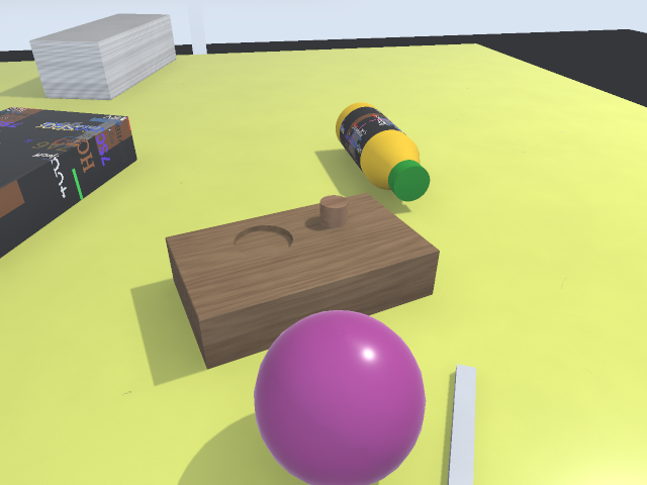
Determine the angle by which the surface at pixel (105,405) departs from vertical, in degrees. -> 90°.
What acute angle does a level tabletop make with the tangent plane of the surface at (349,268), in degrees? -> 0°.
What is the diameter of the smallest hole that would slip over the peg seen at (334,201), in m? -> 0.02 meters.
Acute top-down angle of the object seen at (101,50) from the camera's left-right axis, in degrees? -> 85°.
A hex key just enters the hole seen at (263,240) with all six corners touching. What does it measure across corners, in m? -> 0.04 meters.
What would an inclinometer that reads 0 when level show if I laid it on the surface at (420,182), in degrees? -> 90°.
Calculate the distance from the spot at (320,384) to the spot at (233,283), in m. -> 0.11 meters.
